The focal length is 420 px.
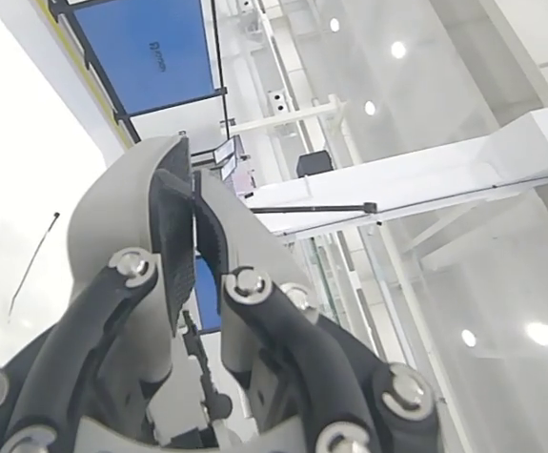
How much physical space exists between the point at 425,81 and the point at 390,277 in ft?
6.72

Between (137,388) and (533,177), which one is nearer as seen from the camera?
(137,388)

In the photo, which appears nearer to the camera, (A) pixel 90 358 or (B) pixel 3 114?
(A) pixel 90 358

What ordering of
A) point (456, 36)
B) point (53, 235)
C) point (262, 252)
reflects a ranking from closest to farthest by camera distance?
1. point (262, 252)
2. point (53, 235)
3. point (456, 36)

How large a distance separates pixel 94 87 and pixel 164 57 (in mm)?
463

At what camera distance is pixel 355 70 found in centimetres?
485.5

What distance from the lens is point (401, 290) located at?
4965 mm

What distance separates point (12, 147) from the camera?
377 millimetres

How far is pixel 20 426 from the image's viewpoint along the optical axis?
64 millimetres

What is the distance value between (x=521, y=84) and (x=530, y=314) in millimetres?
1725

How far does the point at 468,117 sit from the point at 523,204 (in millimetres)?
769

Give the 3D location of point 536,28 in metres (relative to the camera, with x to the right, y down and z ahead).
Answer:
(1.741, -1.411, 3.171)

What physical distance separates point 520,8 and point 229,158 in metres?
2.29

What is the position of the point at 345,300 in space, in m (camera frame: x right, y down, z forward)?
(0.692, 0.732, 5.210)

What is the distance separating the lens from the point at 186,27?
6.831ft

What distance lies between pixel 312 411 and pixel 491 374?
4.75 m

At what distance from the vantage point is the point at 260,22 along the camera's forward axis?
4.79 metres

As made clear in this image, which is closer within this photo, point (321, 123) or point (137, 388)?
point (137, 388)

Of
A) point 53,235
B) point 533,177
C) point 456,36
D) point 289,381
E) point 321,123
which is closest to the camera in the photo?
point 289,381

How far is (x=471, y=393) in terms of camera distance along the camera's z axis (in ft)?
15.26

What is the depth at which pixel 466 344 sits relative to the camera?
14.925 ft

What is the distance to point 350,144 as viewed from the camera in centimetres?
508.1

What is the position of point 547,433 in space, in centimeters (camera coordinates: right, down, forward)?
(190.1, 141.9, 400.5)
